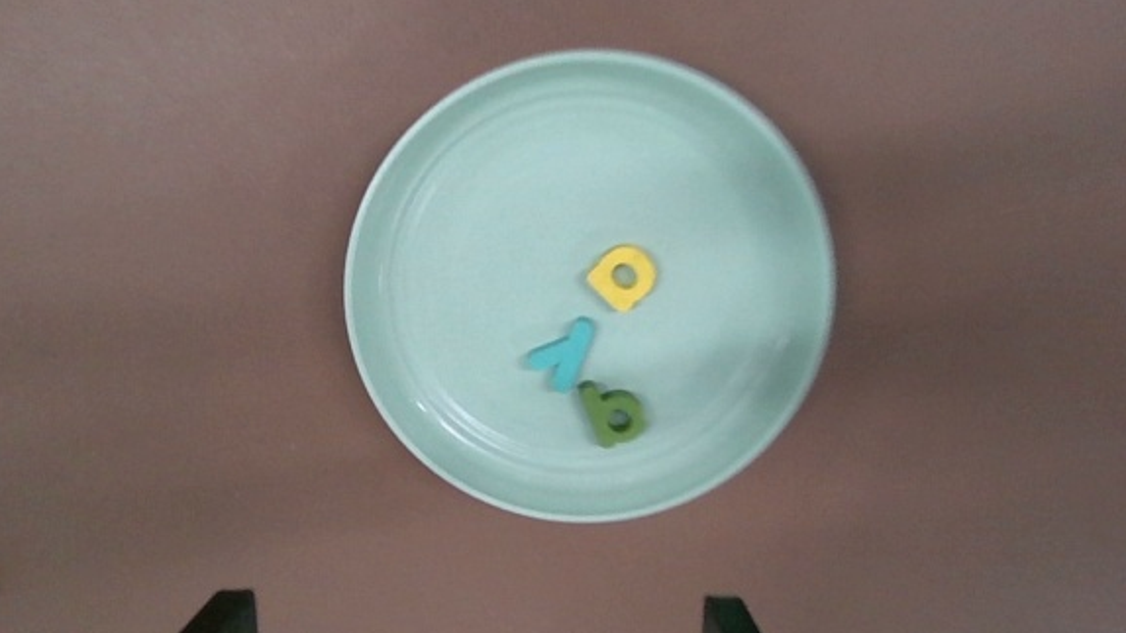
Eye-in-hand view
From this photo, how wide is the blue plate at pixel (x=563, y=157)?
about 0.198 metres
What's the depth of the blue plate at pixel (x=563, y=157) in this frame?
about 0.309 metres
